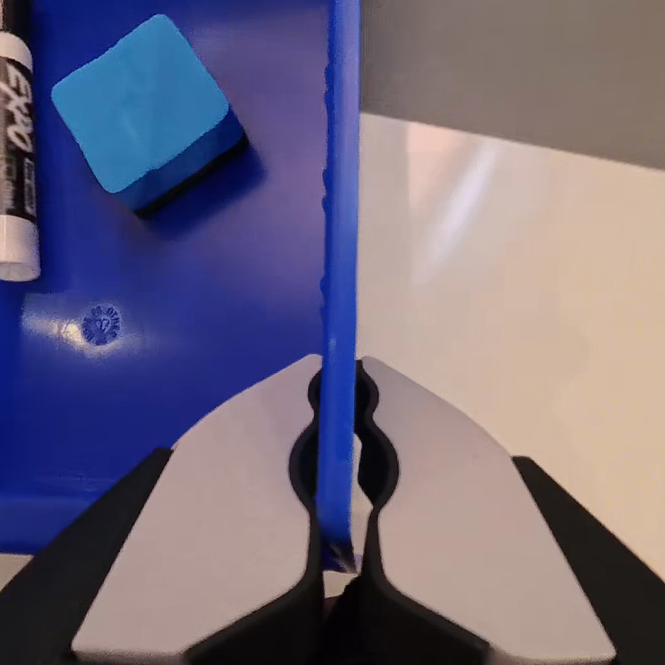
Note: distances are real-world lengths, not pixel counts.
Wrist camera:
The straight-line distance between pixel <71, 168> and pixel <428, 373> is 15.5 cm.
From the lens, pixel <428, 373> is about 18.3 cm away.
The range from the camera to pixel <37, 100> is 22.9 cm.
